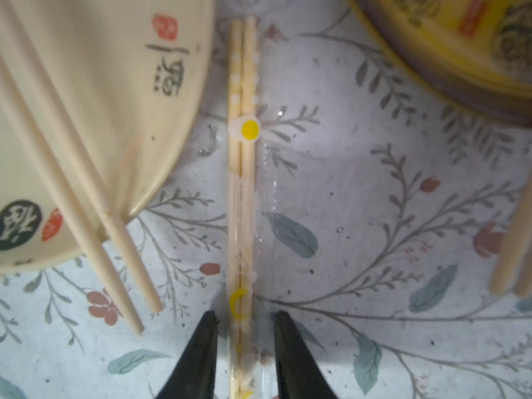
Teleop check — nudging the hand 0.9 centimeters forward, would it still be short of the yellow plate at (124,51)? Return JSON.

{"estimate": true}

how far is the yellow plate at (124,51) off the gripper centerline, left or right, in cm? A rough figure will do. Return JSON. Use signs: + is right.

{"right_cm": -4}

